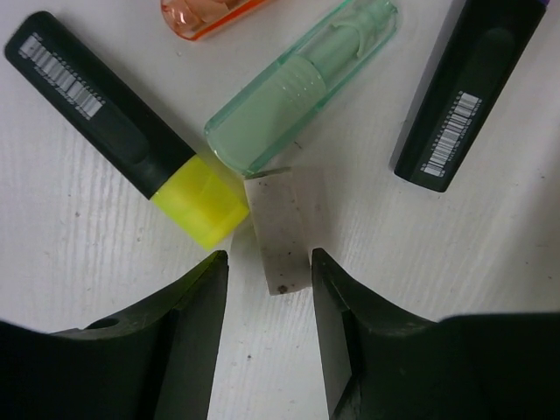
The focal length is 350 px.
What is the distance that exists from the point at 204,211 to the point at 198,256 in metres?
0.032

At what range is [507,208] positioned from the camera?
0.156 meters

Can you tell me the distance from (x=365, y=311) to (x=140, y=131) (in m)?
0.102

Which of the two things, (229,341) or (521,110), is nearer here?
(521,110)

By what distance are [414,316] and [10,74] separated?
0.166m

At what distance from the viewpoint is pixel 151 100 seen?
0.451ft

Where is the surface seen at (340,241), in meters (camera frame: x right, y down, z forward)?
(0.027, 0.013, 0.159)

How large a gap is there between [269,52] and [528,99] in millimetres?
108

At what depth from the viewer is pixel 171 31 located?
130 mm

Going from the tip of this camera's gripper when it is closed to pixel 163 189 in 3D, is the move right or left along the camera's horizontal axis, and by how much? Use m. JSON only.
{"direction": "left", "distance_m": 0.041}

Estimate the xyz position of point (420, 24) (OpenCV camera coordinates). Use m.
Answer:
(0.053, -0.072, 0.131)

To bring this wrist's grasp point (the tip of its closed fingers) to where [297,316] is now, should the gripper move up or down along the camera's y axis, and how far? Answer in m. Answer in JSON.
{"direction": "down", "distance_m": 0.032}

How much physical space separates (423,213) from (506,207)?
1.51 inches

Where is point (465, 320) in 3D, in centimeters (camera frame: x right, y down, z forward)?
(1.8, 1.1, 3.3)

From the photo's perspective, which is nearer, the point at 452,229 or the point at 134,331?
the point at 134,331

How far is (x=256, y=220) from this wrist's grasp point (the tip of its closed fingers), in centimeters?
1.8

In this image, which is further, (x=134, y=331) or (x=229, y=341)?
(x=229, y=341)

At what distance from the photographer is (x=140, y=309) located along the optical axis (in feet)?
0.279

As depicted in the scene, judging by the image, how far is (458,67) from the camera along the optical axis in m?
0.126

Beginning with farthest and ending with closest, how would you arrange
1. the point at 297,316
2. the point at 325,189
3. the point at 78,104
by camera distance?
the point at 297,316, the point at 325,189, the point at 78,104

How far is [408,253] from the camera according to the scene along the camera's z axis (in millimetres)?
162

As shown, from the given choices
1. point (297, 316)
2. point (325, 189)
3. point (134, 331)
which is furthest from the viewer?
point (297, 316)

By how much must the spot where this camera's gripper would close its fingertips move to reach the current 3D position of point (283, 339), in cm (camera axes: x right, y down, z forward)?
(0.6, 4.6, 2.6)

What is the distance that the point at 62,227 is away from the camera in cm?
15.4

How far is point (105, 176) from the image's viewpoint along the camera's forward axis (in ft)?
0.483

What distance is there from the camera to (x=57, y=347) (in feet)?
0.132

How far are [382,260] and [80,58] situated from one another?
0.489 feet
